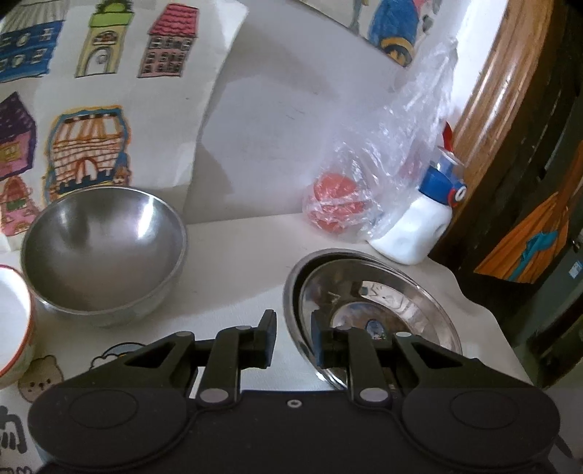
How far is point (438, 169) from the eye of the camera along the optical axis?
0.287 metres

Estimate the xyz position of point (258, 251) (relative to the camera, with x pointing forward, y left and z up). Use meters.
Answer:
(0.276, 0.036, -0.001)

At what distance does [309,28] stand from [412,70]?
0.191 metres

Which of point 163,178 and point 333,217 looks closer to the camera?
point 163,178

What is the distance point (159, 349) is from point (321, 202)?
26.0 cm

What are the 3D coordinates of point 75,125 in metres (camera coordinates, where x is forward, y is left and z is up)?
(0.141, 0.167, 0.096)

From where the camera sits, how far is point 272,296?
0.237m

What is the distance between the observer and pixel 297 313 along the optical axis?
19.4cm

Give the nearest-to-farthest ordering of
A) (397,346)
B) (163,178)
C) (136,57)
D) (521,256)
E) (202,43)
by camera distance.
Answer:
(397,346), (136,57), (202,43), (163,178), (521,256)

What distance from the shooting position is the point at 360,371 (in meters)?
0.070

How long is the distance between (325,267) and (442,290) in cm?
20.4

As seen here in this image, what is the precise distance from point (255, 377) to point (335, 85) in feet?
0.962

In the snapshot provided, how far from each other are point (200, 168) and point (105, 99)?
11.7cm

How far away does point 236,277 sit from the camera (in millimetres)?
240

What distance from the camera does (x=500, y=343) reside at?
0.292 metres

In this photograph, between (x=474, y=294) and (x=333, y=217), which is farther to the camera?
(x=474, y=294)

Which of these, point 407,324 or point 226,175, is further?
point 226,175

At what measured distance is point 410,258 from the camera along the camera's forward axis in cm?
34.3

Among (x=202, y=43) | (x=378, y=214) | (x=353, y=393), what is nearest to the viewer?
(x=353, y=393)

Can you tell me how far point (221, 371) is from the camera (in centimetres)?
6.9

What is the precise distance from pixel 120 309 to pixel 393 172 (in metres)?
0.266

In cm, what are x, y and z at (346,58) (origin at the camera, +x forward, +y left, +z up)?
(23.9, -5.7, 21.0)

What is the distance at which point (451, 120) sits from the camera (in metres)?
0.342
